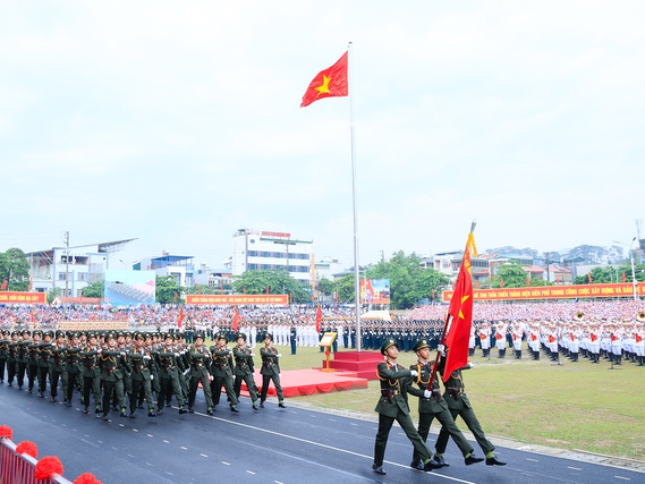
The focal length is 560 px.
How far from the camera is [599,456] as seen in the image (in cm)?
787

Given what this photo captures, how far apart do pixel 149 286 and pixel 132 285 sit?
1887 millimetres

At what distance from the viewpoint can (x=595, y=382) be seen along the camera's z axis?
15.2 metres

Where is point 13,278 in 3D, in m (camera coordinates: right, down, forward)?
(-37.30, 4.38, 67.80)

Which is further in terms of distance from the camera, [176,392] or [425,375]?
[176,392]

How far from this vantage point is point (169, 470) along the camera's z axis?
7.44m

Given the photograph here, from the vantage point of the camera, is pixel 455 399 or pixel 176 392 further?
pixel 176 392

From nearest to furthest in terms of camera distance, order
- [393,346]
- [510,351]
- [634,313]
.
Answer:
1. [393,346]
2. [510,351]
3. [634,313]

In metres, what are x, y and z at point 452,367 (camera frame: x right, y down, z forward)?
(1.67, 1.62, 7.27)

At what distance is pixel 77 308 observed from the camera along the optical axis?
56048mm

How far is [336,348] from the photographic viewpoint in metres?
30.2

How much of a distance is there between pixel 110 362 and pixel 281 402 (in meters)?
3.72

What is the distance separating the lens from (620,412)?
35.8 ft

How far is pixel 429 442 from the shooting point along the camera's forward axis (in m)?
9.12

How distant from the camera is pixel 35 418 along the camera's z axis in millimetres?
11249

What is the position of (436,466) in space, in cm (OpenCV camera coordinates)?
(150, 294, 742)

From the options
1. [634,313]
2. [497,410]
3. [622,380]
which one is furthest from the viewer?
[634,313]

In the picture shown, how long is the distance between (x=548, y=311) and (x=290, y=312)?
24681mm

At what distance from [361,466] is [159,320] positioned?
4499cm

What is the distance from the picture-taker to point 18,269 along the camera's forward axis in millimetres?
67619

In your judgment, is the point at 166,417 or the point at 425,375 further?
the point at 166,417

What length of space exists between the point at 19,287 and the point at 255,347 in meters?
47.7

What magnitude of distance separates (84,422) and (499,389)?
968 cm
